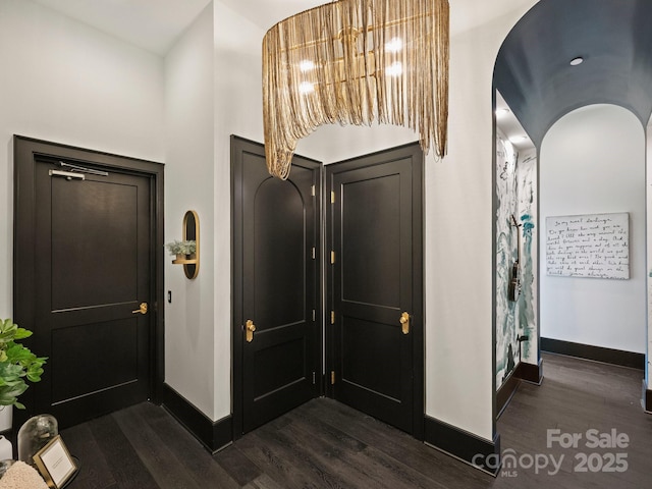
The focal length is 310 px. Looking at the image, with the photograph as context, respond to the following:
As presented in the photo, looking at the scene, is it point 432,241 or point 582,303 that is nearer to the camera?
point 432,241

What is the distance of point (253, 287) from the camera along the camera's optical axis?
8.11ft

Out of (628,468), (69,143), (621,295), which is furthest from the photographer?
(621,295)

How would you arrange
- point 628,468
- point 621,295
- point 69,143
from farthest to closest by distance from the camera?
point 621,295, point 69,143, point 628,468

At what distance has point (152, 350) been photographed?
2932 mm

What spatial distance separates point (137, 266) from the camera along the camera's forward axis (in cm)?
287

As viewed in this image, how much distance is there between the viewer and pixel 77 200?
8.39ft

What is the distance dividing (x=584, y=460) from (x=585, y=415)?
29.4 inches

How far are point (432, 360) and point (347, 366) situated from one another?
0.87 meters

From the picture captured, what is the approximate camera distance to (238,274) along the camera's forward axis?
2361mm

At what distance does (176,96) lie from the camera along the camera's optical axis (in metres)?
2.75

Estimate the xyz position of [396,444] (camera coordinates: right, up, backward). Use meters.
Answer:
(0.52, -1.47, -2.28)

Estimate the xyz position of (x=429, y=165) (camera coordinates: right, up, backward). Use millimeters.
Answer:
(762, 582, -2285)

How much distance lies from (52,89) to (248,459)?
10.1 feet

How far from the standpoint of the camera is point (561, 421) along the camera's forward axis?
2.61 m

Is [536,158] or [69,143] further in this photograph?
[536,158]

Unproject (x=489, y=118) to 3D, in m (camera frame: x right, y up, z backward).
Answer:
(1.06, 0.82, -2.01)

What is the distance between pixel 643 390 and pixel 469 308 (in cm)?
243

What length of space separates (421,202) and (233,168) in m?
1.43

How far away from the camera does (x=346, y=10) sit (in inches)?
47.7

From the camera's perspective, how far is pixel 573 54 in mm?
2273

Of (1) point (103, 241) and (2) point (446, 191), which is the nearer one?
(2) point (446, 191)

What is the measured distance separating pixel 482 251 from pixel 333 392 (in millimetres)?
1921
